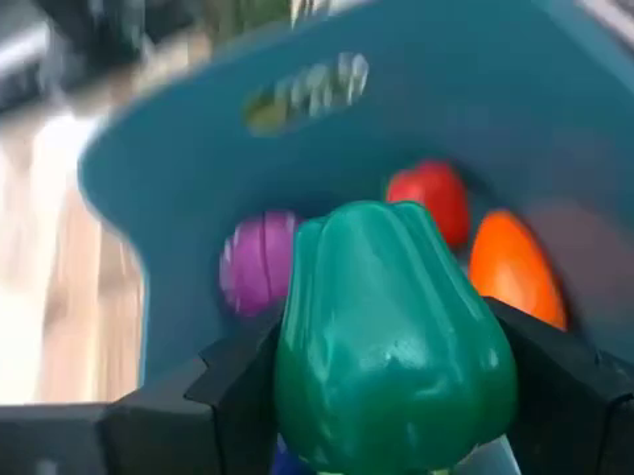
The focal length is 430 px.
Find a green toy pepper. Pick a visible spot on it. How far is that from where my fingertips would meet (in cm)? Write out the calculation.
Where the fingertips would meet: at (384, 314), depth ≈ 10.9 cm
Green toy pepper: at (395, 388), depth ≈ 6.6 cm
Ahead = object depth - fingertip depth = 6.6 - 10.9 = -4.3 cm
Right of the fingertips ≈ -0.2 cm
Down from the fingertips ≈ 0.4 cm
Straight-line distance = √(ahead² + right² + down²) = √((-4.3)² + (-0.2)² + 0.4²) = 4.3 cm
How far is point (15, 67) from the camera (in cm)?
48.7
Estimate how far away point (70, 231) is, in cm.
33.6
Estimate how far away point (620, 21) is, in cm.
26.1
